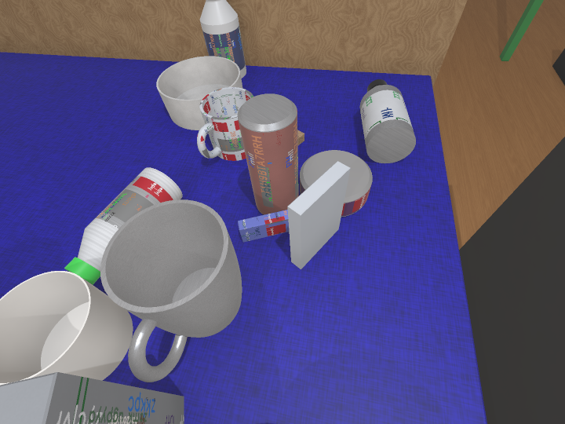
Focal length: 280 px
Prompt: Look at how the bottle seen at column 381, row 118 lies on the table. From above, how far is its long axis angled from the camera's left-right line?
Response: 86 degrees.

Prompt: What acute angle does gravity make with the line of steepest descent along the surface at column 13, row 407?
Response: 90 degrees.

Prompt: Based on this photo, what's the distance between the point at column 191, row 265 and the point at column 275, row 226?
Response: 10 cm.

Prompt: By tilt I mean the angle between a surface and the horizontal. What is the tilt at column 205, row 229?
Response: 88 degrees.

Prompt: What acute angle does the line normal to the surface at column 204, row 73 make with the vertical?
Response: 88 degrees.

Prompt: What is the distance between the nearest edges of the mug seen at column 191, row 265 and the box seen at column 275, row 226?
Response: 3 cm.

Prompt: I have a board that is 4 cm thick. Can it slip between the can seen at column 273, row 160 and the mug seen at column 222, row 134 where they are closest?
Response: Yes.

